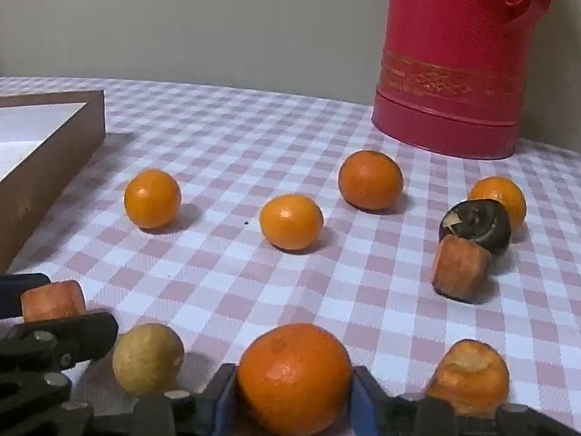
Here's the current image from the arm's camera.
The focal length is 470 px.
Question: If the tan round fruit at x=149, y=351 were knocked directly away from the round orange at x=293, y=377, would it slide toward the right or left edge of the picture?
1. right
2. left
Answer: 2.

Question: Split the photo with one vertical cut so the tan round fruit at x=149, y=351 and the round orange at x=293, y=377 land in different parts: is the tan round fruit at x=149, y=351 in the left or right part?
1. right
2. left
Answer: 2.

